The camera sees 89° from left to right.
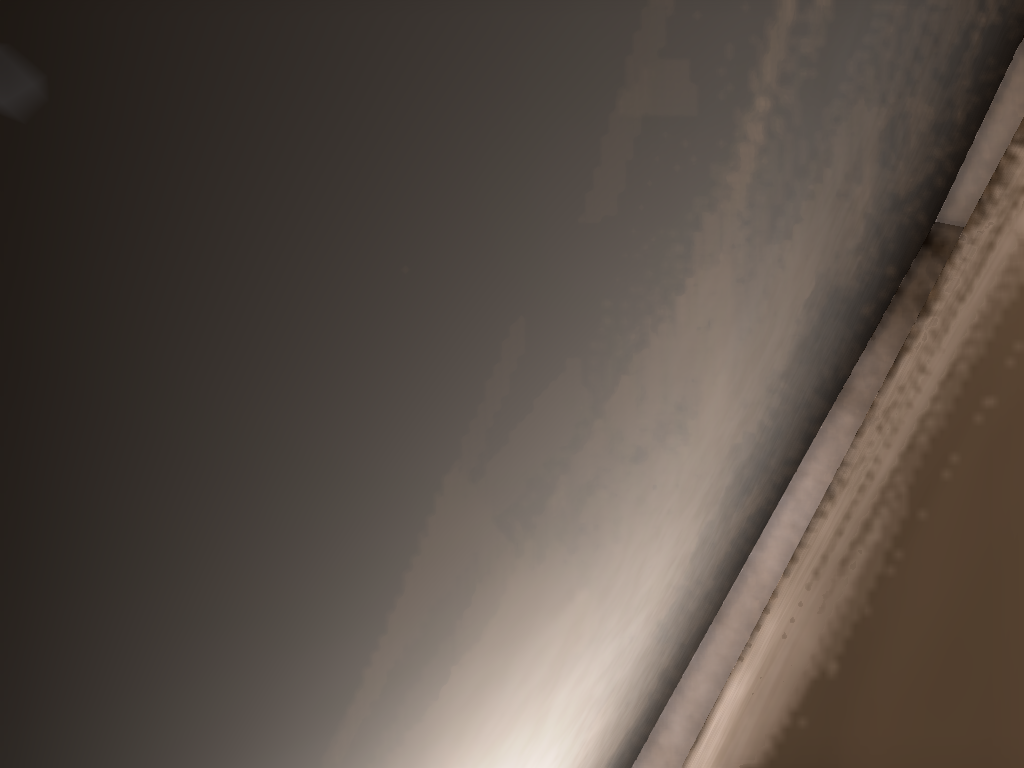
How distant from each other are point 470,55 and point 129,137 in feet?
0.212

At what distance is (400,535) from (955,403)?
135 millimetres

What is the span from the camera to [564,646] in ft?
1.141

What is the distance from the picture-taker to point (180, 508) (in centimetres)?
9.6

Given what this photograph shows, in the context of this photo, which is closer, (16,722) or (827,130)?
(16,722)

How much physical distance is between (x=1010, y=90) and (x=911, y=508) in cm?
243.9

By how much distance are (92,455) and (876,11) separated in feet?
1.403

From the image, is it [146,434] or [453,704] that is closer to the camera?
[146,434]

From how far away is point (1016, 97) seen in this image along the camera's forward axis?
1.692 m

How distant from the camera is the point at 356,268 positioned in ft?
0.342

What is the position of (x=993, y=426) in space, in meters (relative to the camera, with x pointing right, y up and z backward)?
(0.057, -0.005, -0.061)

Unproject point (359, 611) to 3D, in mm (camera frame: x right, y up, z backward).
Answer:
(-45, -67, -152)

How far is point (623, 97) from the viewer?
14.9 cm

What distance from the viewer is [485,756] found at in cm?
31.1

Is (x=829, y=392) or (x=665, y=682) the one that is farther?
(x=829, y=392)

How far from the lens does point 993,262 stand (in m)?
0.165

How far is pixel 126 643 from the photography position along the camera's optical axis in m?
0.099

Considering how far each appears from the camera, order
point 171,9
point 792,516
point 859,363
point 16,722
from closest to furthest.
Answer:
point 171,9
point 16,722
point 792,516
point 859,363

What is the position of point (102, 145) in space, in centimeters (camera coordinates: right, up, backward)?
(-5.3, 3.1, -6.7)

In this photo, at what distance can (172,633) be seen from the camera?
106 mm

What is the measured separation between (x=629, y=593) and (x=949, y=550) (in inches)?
16.69

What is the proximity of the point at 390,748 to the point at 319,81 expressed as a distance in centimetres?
23.0

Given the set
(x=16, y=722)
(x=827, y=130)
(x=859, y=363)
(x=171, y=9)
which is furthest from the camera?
(x=859, y=363)
